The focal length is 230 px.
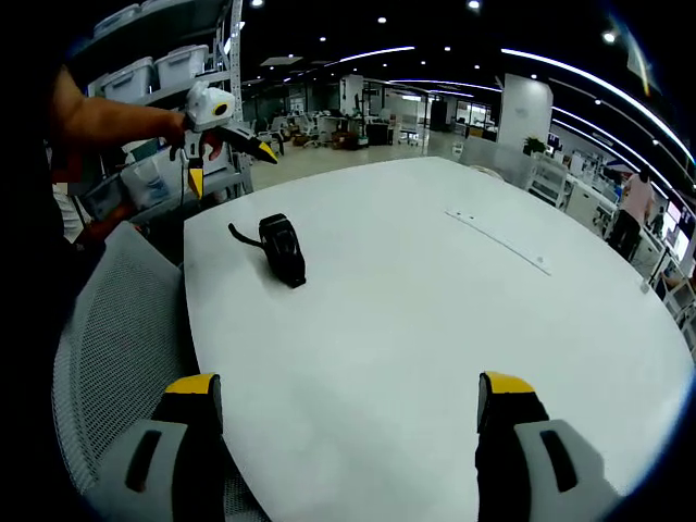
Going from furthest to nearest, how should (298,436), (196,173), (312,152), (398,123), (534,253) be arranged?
(398,123) → (312,152) → (534,253) → (196,173) → (298,436)

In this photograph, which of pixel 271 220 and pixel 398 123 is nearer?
pixel 271 220

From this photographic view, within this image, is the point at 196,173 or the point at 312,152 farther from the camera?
the point at 312,152

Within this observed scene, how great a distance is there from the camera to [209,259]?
1.267 ft

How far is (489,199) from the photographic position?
0.623 m

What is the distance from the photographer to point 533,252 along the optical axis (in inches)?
15.93

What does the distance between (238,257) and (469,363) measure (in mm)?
406

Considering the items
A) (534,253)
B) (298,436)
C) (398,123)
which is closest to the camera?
(298,436)

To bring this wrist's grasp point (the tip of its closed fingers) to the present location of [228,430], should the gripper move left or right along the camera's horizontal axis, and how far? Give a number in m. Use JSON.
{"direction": "left", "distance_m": 0.131}

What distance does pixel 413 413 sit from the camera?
0.193 metres

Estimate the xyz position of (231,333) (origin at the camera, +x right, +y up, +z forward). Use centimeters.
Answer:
(-16.0, -8.5, 26.5)

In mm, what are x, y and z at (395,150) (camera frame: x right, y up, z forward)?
(906, 2497, 4333)

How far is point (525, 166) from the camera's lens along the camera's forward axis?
2.647ft

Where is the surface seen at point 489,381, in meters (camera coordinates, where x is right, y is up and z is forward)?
(0.067, -0.055, 0.088)

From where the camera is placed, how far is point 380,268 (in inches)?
14.36

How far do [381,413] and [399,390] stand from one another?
3.2 centimetres

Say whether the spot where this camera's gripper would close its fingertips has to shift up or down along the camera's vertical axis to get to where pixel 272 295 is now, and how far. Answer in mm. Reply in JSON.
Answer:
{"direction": "up", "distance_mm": 24}

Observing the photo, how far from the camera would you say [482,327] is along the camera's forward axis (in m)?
0.269

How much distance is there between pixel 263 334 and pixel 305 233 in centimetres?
23.6

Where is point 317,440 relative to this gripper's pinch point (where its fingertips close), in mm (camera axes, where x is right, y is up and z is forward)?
(-37, -102, 47)

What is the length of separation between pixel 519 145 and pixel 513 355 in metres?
5.574

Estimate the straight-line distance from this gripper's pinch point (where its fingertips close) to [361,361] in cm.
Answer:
12.4

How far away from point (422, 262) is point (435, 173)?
589 millimetres

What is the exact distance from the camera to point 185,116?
9.54 inches

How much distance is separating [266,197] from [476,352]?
0.616 meters

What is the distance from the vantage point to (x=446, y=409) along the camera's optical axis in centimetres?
19.2

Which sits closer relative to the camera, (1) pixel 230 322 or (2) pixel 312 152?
(1) pixel 230 322
